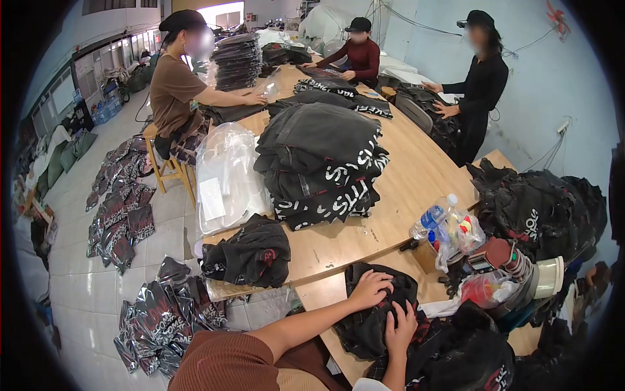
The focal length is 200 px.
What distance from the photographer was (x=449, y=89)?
111.9cm

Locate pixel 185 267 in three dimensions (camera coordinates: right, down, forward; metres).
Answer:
(-0.959, 0.525, 1.136)

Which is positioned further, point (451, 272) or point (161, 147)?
point (161, 147)

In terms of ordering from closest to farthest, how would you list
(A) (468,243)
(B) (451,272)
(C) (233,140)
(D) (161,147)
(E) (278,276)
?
(E) (278,276) → (A) (468,243) → (B) (451,272) → (C) (233,140) → (D) (161,147)

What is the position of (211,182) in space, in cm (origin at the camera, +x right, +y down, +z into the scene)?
(-35.5, -4.1, 59.5)

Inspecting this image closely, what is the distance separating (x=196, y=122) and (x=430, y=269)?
1.186 metres

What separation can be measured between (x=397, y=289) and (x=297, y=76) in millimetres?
1617

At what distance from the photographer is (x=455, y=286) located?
1.711 feet

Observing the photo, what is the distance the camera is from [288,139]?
1.635 feet

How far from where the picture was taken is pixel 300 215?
561mm

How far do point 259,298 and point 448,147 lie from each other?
1601mm

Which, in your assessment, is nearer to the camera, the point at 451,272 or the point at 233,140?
the point at 451,272

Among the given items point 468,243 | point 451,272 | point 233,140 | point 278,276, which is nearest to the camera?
point 278,276

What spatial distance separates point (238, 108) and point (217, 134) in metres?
0.399

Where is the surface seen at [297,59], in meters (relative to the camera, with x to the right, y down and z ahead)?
(-0.228, -1.410, 1.751)

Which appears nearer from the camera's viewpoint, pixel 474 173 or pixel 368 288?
pixel 368 288

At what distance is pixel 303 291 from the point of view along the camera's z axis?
0.501 meters

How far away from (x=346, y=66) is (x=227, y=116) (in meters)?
2.782

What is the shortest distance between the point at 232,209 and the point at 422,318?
63.2cm

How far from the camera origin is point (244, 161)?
645mm

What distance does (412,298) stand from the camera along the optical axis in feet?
1.507

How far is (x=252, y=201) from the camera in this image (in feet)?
1.888

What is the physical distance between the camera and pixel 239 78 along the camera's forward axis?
1.214m
